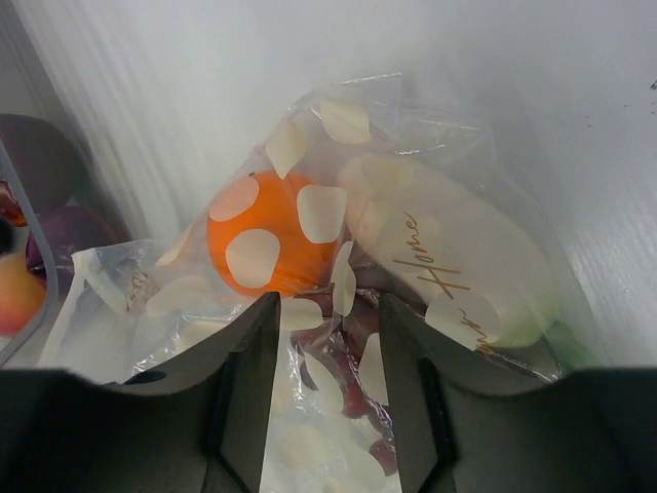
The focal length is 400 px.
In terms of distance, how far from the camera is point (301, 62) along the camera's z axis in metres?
0.257

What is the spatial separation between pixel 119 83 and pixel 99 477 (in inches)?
14.61

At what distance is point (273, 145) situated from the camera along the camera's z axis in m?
0.193

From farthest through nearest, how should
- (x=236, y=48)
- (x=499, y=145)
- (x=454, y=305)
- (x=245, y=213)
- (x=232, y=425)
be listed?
(x=236, y=48) > (x=499, y=145) > (x=245, y=213) > (x=454, y=305) > (x=232, y=425)

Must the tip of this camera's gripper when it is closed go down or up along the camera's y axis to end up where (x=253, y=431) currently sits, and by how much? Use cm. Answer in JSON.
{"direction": "down", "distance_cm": 2.7}

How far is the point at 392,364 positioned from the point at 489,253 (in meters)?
0.075

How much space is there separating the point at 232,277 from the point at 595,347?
0.598 ft

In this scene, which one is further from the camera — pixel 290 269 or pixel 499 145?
pixel 499 145

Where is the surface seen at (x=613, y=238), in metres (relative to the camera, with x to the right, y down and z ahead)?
(0.135, -0.006, 0.192)

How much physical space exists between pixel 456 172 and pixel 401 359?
5.73 inches

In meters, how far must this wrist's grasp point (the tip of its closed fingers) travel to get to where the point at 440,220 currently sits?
0.063

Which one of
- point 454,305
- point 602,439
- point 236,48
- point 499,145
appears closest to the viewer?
point 602,439

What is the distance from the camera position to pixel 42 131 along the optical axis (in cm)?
33.2

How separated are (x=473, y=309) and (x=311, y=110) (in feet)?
0.381

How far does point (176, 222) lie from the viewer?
1.058 feet

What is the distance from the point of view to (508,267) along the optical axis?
0.166 metres

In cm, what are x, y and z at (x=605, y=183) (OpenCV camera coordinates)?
(13.1, -3.2, 19.1)

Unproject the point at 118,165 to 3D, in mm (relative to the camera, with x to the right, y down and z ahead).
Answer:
(-186, -74, 347)

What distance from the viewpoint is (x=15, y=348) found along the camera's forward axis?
11.05 inches

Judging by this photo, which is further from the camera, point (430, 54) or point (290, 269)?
point (430, 54)

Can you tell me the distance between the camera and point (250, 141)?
0.282m

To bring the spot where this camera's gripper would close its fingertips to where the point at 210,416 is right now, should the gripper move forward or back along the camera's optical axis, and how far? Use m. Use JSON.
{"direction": "back", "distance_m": 0.081}

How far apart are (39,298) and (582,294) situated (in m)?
0.388

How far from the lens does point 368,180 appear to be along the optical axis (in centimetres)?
18.2

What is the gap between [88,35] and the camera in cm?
34.7

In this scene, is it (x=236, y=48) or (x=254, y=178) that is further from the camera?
(x=236, y=48)

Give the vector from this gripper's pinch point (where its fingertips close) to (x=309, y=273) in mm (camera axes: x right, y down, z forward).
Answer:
(-8, -10, 25)
